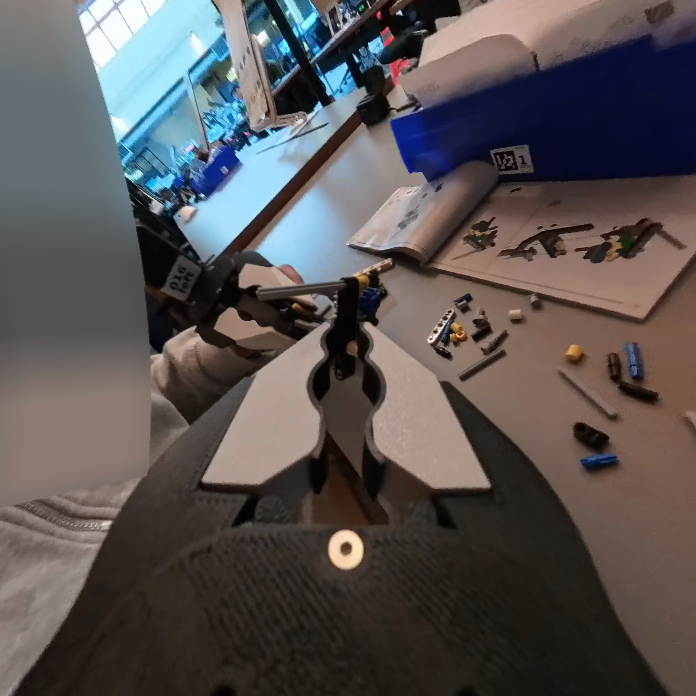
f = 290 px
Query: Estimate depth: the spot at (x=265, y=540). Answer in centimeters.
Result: 5.1 cm
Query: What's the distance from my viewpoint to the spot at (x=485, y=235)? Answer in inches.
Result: 11.7 in
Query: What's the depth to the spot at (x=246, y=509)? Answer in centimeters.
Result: 6.0 cm
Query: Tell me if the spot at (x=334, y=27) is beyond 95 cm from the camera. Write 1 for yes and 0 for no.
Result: 1
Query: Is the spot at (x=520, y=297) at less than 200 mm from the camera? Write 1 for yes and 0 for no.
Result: 0
